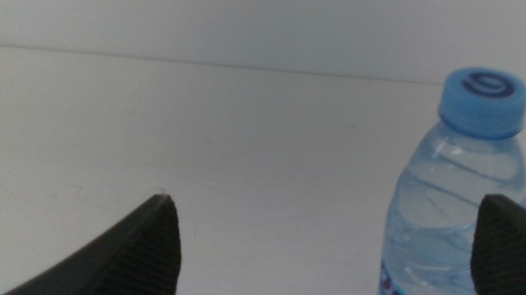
end effector lateral offset to the bottle: 5.9 centimetres right
the bottle forward distance from tips along the tool axis: 7.2 centimetres
